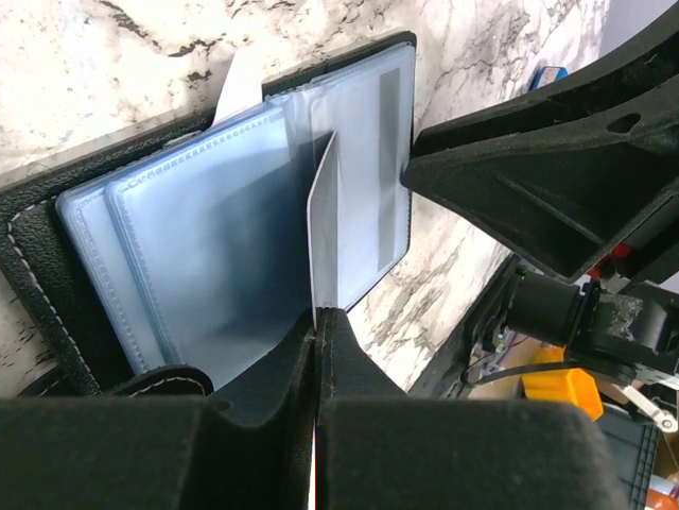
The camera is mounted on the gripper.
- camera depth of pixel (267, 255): 5 inches
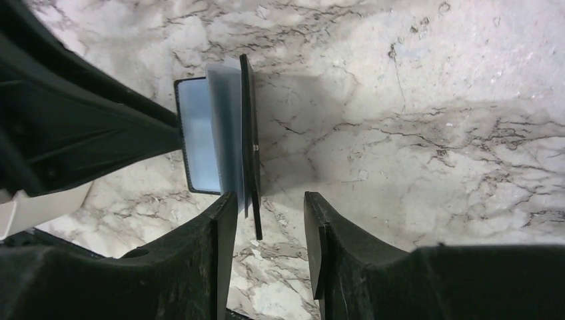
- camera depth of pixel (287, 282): 10 inches
